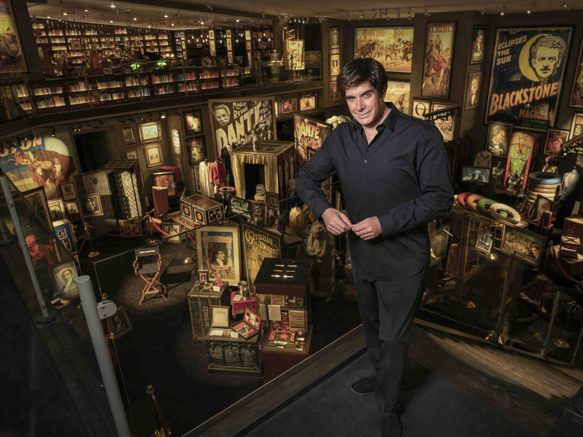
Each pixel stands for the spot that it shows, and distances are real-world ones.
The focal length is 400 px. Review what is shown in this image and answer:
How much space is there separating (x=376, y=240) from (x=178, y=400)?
154 inches

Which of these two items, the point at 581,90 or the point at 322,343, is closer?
the point at 322,343

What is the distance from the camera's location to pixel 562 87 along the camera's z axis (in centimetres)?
949

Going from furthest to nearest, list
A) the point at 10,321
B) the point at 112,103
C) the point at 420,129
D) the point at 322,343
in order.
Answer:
1. the point at 112,103
2. the point at 322,343
3. the point at 10,321
4. the point at 420,129

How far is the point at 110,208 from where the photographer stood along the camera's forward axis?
9.73 m

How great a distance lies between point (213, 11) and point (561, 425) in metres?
12.9

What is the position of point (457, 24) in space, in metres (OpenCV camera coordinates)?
(4.31, -5.05, 10.42)

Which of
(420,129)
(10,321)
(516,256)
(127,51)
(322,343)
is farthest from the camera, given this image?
(127,51)

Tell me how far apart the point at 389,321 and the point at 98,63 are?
434 inches

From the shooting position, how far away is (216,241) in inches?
185

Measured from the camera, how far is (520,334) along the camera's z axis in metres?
4.86

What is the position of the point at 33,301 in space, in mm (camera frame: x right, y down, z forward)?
(-1524, 492, 2420)

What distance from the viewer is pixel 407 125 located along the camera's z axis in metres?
1.51

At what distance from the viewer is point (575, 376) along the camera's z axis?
2.41 m

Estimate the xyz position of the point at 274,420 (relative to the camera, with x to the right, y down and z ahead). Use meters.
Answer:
(-0.09, 1.02, 2.04)

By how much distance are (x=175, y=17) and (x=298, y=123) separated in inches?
295

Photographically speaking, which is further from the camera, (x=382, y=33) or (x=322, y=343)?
(x=382, y=33)

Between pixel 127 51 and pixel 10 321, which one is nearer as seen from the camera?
pixel 10 321

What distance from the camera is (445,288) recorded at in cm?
437

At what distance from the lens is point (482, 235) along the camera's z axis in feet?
12.3

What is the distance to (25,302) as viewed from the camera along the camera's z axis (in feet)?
7.96

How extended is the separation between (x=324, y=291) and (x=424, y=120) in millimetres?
4959

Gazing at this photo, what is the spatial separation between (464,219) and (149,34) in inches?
715
